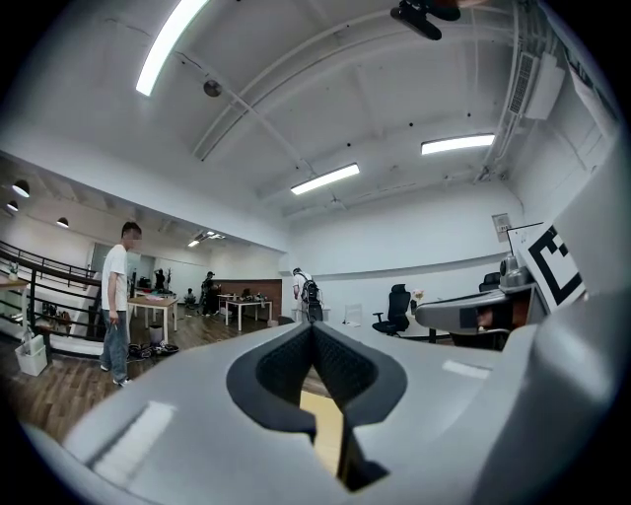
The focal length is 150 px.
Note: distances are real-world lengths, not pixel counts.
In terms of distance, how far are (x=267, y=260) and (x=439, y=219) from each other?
517.1 cm

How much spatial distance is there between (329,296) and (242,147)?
12.794 feet

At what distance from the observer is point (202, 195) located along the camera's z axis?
2406 mm

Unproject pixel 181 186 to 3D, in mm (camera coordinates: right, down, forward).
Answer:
(-2360, -1151, 2047)

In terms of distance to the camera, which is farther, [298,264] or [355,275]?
[298,264]

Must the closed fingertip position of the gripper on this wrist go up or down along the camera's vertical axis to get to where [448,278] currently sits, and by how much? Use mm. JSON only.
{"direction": "down", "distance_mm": 534}

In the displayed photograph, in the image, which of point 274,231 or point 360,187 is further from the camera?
point 274,231

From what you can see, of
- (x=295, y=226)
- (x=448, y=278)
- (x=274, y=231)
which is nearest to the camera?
(x=448, y=278)

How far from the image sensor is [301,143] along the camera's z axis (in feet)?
7.846

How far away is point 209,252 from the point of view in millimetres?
6778

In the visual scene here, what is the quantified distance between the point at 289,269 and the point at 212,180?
3.007 meters

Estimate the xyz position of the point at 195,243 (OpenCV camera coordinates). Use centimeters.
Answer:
(-496.7, -31.9, 536.5)

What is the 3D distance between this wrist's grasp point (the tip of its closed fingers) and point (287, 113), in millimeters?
2838

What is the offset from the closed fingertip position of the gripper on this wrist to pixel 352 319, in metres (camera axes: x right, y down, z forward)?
(0.851, 1.438, 2.904)

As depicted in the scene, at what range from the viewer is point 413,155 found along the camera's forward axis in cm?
235.2

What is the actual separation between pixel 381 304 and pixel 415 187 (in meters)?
2.845

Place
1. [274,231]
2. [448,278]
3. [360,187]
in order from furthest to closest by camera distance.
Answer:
[274,231] > [360,187] > [448,278]

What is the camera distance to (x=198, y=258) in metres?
6.424

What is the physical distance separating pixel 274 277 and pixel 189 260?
162.32 inches

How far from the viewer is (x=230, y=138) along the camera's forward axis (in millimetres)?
2011

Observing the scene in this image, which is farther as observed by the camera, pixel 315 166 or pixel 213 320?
pixel 213 320

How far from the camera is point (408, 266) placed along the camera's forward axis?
9.503ft

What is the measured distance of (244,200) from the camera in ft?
10.792

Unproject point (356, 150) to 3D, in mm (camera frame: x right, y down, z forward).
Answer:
(831, -1919, 2474)

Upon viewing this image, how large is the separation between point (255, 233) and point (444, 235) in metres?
4.330

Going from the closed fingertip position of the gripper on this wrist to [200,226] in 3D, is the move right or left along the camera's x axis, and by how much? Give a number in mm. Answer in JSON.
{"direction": "left", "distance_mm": 2125}

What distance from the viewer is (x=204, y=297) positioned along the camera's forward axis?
4.988 metres
